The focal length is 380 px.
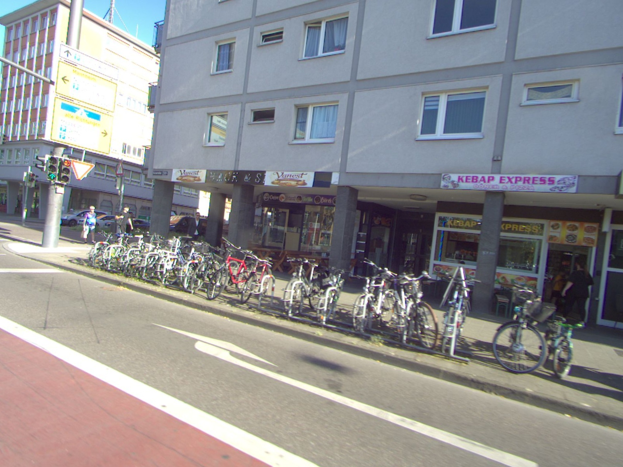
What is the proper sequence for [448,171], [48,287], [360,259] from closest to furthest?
[48,287] < [448,171] < [360,259]

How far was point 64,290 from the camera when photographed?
286 inches

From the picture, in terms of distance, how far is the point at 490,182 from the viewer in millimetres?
10125

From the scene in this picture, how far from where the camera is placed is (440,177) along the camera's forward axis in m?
10.8

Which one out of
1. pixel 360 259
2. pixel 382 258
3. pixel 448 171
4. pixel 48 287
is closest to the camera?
pixel 48 287

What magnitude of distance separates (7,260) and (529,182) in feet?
43.9

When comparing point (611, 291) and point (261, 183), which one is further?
point (261, 183)

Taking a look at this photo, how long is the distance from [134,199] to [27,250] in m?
39.9

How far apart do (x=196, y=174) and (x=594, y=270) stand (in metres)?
13.8

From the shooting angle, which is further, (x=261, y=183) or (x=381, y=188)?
(x=261, y=183)

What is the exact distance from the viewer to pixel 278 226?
16971 millimetres

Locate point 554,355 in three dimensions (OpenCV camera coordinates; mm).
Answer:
(3738, 1813, 6061)

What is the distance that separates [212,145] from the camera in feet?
49.4

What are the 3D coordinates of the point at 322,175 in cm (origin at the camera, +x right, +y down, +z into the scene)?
(36, -182, 1260)

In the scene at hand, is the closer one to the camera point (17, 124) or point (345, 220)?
point (345, 220)

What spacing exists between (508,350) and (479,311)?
11.9 feet

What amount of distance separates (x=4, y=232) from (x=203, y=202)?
42739mm

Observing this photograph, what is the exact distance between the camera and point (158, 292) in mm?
8050

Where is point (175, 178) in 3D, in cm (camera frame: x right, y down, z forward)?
(-580, -223, 1612)

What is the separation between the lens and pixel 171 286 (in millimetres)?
8577

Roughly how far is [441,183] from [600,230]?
4625 millimetres

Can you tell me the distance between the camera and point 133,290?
837cm

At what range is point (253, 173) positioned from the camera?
14104mm
